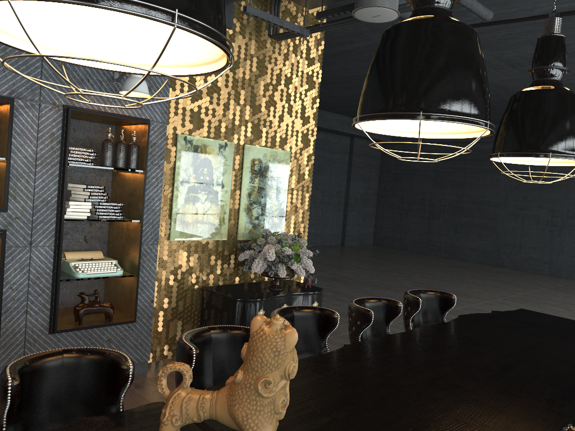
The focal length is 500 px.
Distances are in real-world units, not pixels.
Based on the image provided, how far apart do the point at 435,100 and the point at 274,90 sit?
404cm

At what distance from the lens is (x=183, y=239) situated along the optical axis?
5105mm

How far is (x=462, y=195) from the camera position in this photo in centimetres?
1615

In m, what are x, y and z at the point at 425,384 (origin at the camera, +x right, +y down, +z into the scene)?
(0.70, 0.89, 2.54)

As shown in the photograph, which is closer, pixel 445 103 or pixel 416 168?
pixel 445 103

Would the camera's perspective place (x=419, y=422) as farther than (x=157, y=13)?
Yes

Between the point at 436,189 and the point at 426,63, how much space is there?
1549 centimetres

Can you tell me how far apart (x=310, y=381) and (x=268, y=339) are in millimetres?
969

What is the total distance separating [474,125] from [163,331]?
158 inches

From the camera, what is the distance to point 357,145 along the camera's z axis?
57.3 feet

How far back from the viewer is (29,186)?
151 inches

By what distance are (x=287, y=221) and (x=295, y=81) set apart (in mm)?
1712

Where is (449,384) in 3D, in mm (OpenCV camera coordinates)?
(834, 898, 2564)

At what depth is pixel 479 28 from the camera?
7.05 m

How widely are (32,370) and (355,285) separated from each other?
27.9 ft

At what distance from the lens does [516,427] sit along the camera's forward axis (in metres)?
2.13

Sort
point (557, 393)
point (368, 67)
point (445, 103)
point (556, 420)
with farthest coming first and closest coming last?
point (368, 67) → point (557, 393) → point (556, 420) → point (445, 103)

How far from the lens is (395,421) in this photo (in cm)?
209

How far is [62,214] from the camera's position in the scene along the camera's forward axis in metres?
3.96

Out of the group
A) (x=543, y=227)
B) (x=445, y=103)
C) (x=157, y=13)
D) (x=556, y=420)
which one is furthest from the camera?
(x=543, y=227)

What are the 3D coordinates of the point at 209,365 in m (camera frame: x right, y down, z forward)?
(-0.40, 0.79, 2.56)

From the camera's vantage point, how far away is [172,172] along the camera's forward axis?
16.3ft
